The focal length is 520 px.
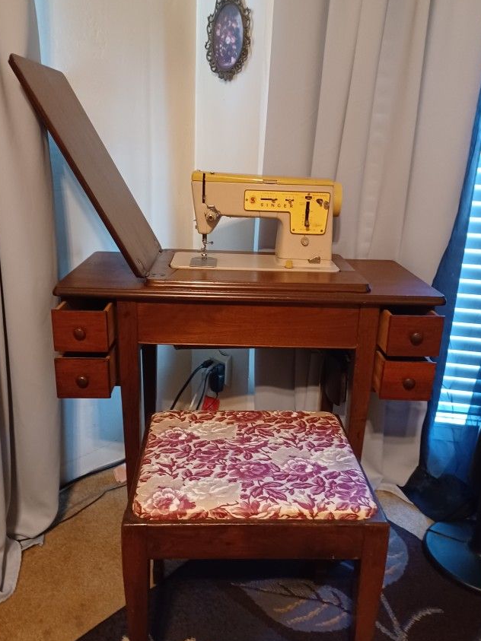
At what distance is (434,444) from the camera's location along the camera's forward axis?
1694mm

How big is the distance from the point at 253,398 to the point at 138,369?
707 millimetres

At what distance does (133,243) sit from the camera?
1138 millimetres

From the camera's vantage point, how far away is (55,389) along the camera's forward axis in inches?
54.2

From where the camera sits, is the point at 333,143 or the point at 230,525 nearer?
the point at 230,525

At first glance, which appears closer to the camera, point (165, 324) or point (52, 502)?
point (165, 324)

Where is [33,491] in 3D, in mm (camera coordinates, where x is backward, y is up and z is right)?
(-1401, -471, -571)

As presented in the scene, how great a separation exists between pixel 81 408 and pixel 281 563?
774 millimetres

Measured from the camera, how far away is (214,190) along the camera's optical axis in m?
1.18

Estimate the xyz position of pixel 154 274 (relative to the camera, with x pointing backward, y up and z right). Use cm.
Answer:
(-114, 10, -19)

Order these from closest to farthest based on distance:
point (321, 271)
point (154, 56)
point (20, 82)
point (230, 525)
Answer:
point (230, 525), point (20, 82), point (321, 271), point (154, 56)

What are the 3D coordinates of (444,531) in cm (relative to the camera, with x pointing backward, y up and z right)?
(-153, -62, 60)

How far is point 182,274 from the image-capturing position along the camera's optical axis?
3.82ft

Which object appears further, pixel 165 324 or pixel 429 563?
pixel 429 563

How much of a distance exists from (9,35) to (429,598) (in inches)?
65.3

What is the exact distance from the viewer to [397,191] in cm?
147

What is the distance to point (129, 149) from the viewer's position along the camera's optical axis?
1.56 m

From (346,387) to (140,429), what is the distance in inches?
20.6

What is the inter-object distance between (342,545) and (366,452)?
822mm

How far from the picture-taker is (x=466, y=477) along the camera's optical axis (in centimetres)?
165

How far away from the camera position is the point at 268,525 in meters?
0.88

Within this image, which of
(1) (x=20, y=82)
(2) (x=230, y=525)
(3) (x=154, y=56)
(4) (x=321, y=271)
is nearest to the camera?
(2) (x=230, y=525)

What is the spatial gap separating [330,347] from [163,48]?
3.49 feet
